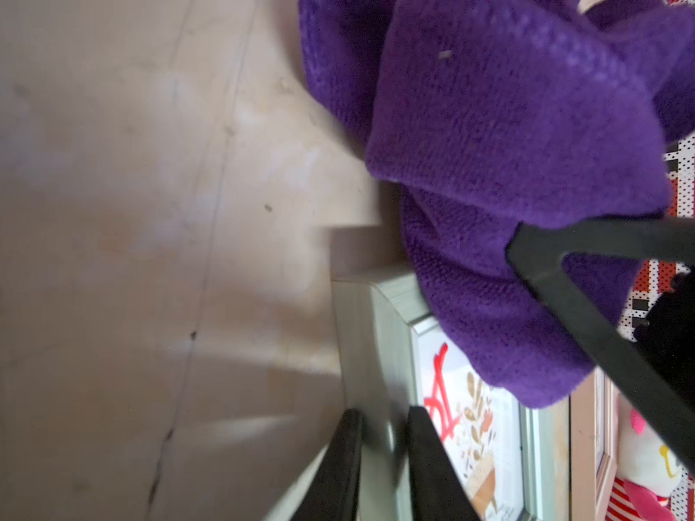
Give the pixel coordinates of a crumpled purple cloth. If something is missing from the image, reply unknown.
<502, 135>
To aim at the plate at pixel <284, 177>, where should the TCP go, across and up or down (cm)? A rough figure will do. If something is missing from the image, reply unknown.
unknown
